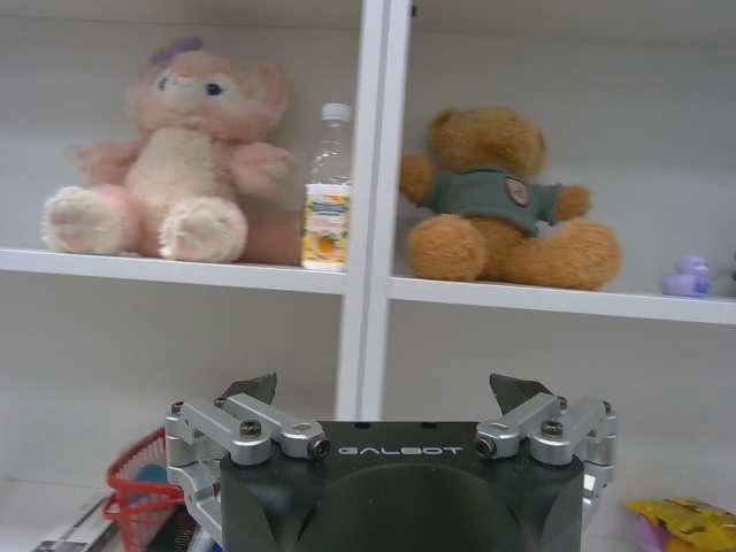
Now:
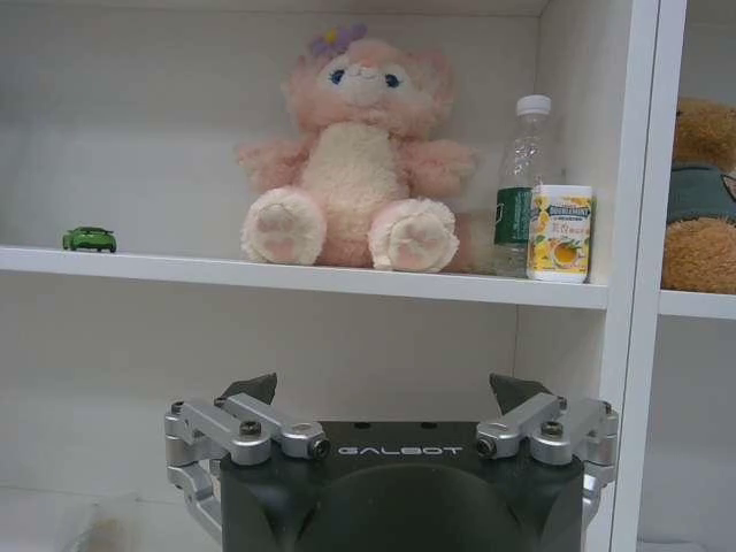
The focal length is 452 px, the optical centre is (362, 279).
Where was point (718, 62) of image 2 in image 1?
[535, 75]
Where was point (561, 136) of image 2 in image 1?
hidden
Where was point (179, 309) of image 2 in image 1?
[50, 298]
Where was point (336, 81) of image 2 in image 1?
[162, 88]
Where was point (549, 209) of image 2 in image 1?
[312, 206]
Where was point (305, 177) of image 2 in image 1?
[130, 176]
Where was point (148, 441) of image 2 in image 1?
[21, 422]
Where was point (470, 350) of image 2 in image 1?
[316, 337]
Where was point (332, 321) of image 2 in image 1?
[190, 310]
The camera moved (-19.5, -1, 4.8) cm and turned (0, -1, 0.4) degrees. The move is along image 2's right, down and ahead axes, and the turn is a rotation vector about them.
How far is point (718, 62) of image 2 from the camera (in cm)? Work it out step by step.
Match in image 1: (535, 75)
Lens distortion: small
With the camera's turn undone = (535, 75) rotated by (0, 1, -0.4) degrees = (543, 72)
Disparity in x = 543 - 718 = -175 px
Pixels from centre = 543 - 362 = 181 px
Depth = (focal length * move right - pixels from centre * move ahead) / disparity = (452 * (-19.5) - 181 * 4.8) / (-175) = (-8814 - 868.8) / (-175) = -9682.8 / (-175) = 55.3 cm
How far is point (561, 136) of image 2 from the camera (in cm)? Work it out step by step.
Match in image 1: hidden, so can't triangulate
Depth by eye ≈ 45.2 cm
